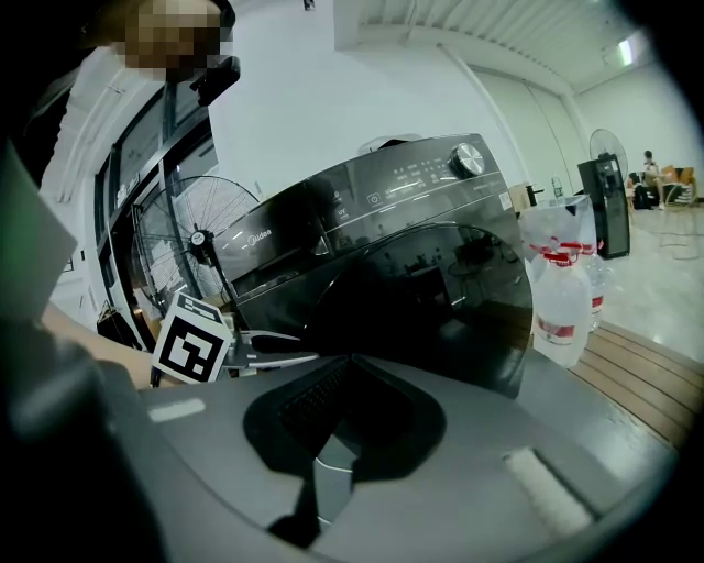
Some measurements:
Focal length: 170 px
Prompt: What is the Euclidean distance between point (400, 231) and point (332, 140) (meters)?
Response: Roughly 1.021 m.

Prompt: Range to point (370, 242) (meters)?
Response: Point (370, 242) sits about 0.242 m away.

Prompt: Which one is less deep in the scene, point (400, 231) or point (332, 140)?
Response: Going with point (400, 231).

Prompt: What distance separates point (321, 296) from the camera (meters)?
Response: Somewhere near 0.253 m.

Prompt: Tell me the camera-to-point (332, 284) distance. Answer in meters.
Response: Estimated at 0.250 m.

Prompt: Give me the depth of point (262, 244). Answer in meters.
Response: Approximately 0.245 m.

